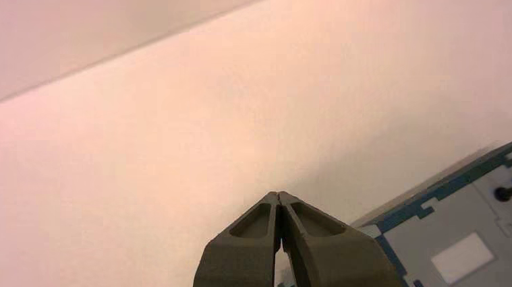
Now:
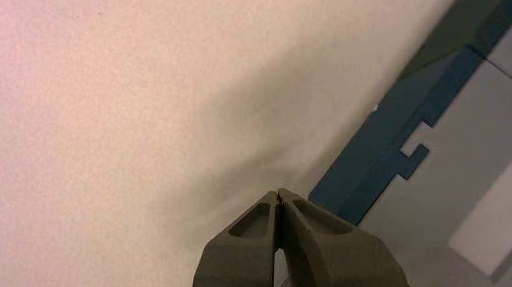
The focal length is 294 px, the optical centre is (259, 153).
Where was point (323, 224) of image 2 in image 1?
on the gripper
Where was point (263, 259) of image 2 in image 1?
on the gripper
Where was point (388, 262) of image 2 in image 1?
on the gripper
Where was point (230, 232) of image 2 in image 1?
on the gripper
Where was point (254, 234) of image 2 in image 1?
on the gripper
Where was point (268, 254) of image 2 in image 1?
on the gripper
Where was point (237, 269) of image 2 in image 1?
on the gripper
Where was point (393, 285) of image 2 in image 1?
on the gripper
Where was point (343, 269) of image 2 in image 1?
on the gripper
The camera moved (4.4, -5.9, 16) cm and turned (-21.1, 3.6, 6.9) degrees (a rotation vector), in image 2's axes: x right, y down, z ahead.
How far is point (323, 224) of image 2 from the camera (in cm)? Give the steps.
In image 1: it moves with the camera, so can't triangulate
Estimated depth ≈ 10.1 cm
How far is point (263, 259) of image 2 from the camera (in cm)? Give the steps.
In image 1: it moves with the camera, so can't triangulate
Estimated depth ≈ 7.7 cm
